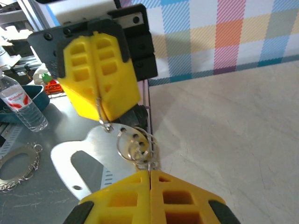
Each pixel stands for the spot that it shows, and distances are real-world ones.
* **point (142,38) to point (286,36) dist:** 0.719 meters
* **camera distance difference point (286,36) vs point (24,97):** 0.097 meters
* **point (288,150) minus point (142,38) depth:** 0.246 meters
* **point (51,143) z-depth:** 0.575 meters
* **point (217,38) camera depth:** 0.638 meters
